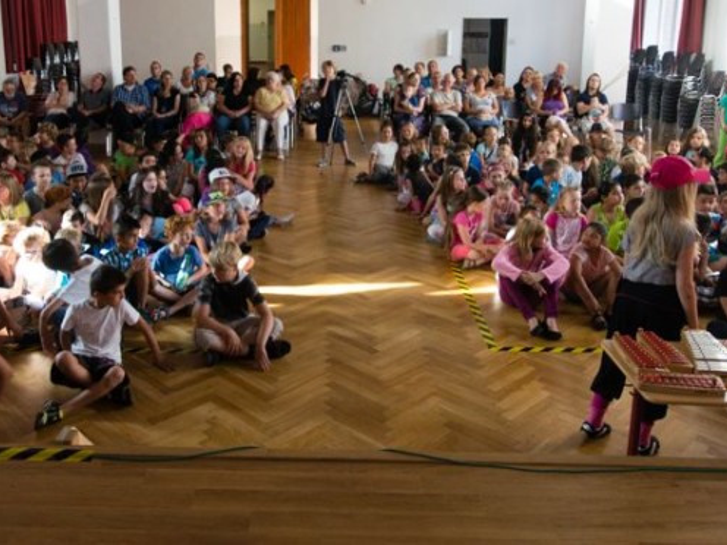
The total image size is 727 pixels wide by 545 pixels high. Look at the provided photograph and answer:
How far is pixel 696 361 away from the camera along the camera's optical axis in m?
3.67

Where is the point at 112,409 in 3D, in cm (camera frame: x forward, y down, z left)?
(462, 72, 132)

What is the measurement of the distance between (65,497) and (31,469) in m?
0.27

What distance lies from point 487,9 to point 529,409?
551 inches

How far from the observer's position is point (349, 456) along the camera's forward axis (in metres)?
3.36

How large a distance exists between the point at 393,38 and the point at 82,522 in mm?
15633

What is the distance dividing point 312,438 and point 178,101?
880 cm

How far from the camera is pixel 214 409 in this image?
15.2 ft

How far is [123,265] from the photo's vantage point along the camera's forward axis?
5845 millimetres

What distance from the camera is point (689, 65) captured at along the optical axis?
14601mm

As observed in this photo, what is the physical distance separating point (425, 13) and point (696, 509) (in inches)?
608

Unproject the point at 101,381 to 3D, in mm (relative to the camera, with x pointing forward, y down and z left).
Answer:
(4569, 569, 1362)

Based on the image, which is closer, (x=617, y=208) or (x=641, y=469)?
(x=641, y=469)

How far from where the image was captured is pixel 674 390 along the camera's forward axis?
3441 millimetres

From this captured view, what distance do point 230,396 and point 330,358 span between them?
0.78m

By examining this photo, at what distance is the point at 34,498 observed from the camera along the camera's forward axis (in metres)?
2.98

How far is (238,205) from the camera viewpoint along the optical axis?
24.4 ft

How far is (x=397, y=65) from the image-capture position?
1580 cm

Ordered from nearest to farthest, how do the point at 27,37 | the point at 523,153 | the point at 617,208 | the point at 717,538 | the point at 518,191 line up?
1. the point at 717,538
2. the point at 617,208
3. the point at 518,191
4. the point at 523,153
5. the point at 27,37

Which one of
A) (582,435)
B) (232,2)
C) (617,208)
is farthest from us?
(232,2)

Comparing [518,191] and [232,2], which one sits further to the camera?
[232,2]

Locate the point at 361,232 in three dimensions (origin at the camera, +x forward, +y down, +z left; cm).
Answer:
(844, -38, 2)

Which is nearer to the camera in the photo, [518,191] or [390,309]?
[390,309]
